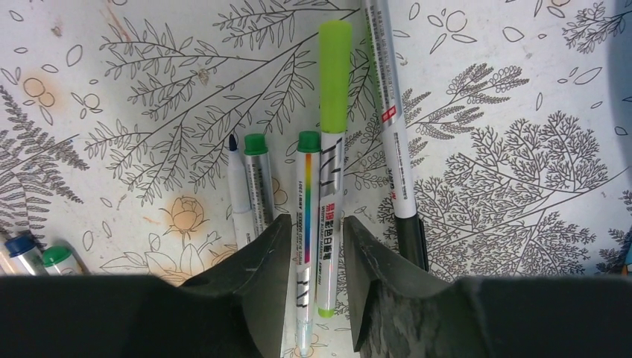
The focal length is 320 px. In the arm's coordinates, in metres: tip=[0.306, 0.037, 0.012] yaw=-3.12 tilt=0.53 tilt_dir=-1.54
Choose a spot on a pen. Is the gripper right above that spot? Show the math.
Pen: pixel (335, 29)
Where the gripper would land: (317, 222)
Offset right in the picture ≈ 0.008 m
Offset up in the picture ≈ 0.081 m
Picture right, in the arm's axes = (cos(yaw), sin(yaw)) = (cos(-3.12), sin(-3.12)) = (-1.000, -0.022)
Picture up, in the arm's axes = (-sin(yaw), cos(yaw)) = (0.022, -1.000)
Move = offset right × picture right + offset up × picture up = 0.008 × (-1.000, -0.022) + 0.081 × (0.022, -1.000) = (-0.006, -0.081) m
New position = tip + move = (0.306, 0.037) + (-0.006, -0.081) = (0.300, -0.044) m
Distance to move = √((-0.006)² + (-0.081)²) = 0.081 m
Lined up (within 0.02 m)? 0.081 ≥ 0.02, so no
